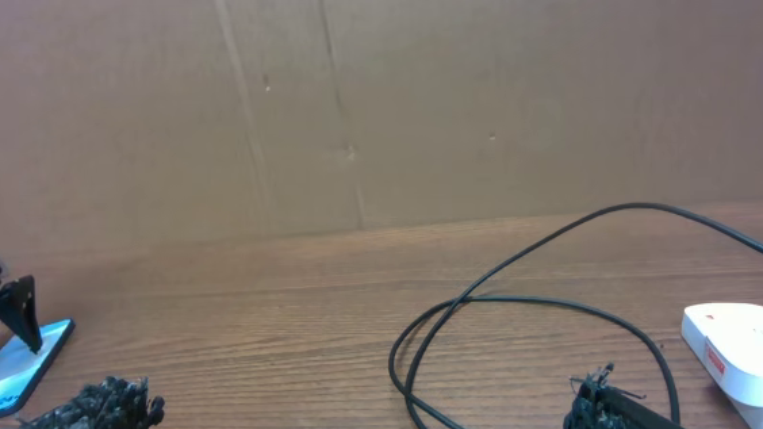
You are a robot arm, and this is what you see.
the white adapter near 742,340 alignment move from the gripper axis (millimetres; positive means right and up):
[240, -100]
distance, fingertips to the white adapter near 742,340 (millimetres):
303
